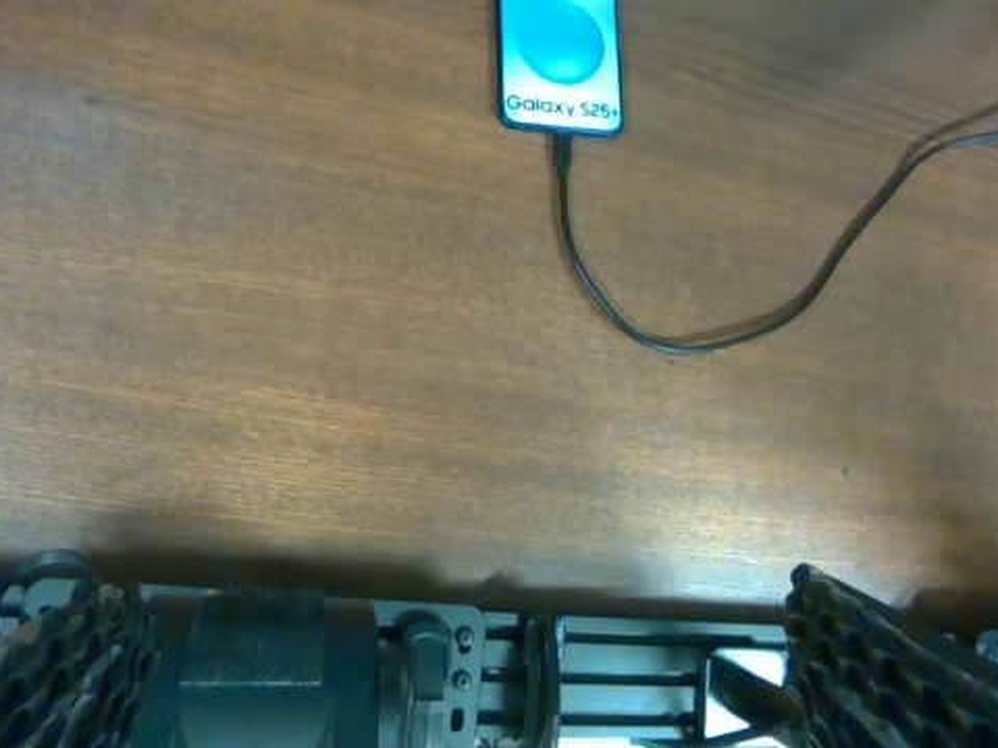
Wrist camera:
**Question:** fingertips to the phone at (560,38), forward component along the approach axis only?
A. 53.4 centimeters
B. 37.4 centimeters
**Answer:** B

**Question:** Give me the in-plane correction for aiming the gripper at the phone at (560,38).
A. 5.0 centimeters to the right, 7.6 centimeters down
B. 5.0 centimeters to the left, 7.6 centimeters up
C. 5.0 centimeters to the left, 7.6 centimeters down
D. 5.0 centimeters to the right, 7.6 centimeters up
**Answer:** D

